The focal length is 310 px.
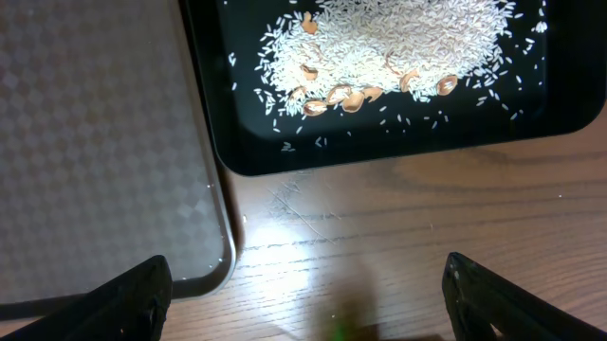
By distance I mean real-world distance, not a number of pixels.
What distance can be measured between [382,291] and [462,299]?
222mm

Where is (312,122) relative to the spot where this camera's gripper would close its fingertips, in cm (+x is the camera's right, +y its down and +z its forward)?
(1.0, -7.4, 16.5)

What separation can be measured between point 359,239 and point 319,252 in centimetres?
4.0

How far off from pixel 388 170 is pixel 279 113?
0.349 feet

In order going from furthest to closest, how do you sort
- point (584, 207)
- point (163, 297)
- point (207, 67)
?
point (584, 207) > point (207, 67) > point (163, 297)

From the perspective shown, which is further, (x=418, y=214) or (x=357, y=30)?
(x=418, y=214)

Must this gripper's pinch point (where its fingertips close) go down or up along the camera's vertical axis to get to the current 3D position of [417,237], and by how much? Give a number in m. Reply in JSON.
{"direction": "down", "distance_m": 0.027}

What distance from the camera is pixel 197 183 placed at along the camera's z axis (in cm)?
27.5

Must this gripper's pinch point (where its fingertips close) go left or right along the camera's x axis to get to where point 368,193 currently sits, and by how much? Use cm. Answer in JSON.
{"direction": "right", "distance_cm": 6.0}

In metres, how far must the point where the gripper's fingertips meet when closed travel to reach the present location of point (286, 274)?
0.21

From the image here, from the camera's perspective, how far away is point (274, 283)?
294 millimetres

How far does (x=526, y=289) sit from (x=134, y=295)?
1.101 feet

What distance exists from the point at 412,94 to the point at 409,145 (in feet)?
0.14

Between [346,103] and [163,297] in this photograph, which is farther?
[346,103]

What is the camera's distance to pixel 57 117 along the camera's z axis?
10.65 inches

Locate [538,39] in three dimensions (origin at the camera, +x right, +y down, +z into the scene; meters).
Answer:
(0.186, -0.101, 0.238)

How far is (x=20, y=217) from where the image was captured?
0.955ft

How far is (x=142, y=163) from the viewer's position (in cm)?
27.4

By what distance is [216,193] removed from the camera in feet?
0.90

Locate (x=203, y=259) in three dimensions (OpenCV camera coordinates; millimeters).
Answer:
(-92, 85, 290)

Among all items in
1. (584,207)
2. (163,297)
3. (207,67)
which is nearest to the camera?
(163,297)

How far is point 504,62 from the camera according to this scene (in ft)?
0.79

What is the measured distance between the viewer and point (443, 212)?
27.2 cm

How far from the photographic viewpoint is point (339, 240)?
0.28 meters

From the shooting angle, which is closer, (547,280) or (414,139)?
(414,139)

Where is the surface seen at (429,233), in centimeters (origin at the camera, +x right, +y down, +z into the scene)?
(11.6, 5.8, 27.7)

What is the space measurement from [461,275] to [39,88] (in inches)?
13.48
